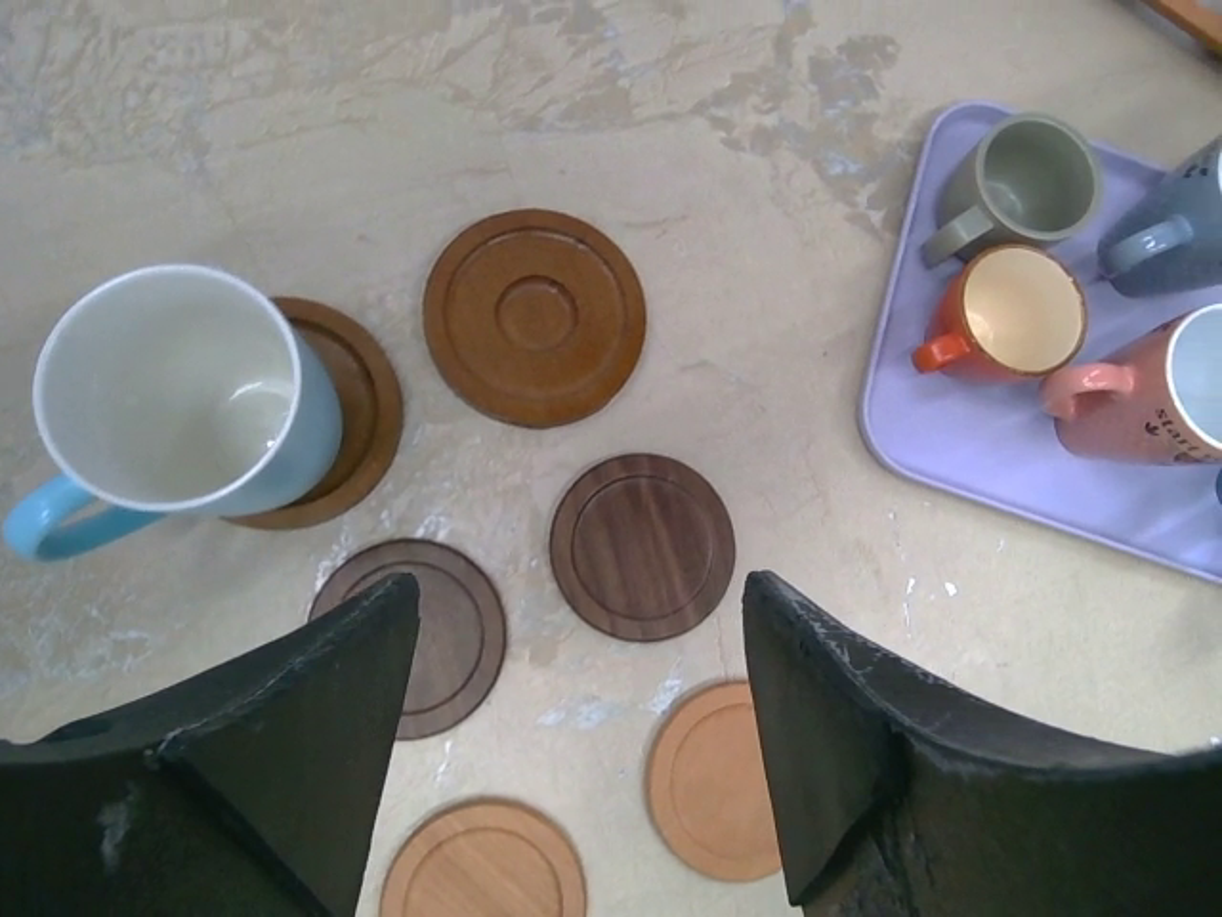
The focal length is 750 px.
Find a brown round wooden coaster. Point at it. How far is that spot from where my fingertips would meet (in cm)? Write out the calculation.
Where the fingertips would meet: at (579, 590), depth: about 14.8 cm
Brown round wooden coaster: at (531, 297), depth: about 36.9 cm
Forward = object depth - fingertip depth = 36.9 - 14.8 = 22.1 cm
Right of the fingertips: about -3.6 cm
Down from the fingertips: about -10.8 cm
Total distance = sqrt(forward^2 + right^2 + down^2) = sqrt(22.1^2 + (-3.6)^2 + (-10.8)^2) = 24.9 cm
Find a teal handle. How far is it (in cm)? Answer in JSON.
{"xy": [41, 533], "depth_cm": 23.8}
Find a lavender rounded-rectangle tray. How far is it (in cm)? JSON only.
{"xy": [982, 444], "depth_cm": 39.1}
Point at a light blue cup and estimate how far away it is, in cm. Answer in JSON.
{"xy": [1165, 247], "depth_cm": 34.7}
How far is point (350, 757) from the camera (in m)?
0.108
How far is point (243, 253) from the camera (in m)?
0.361
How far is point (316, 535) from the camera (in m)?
0.346
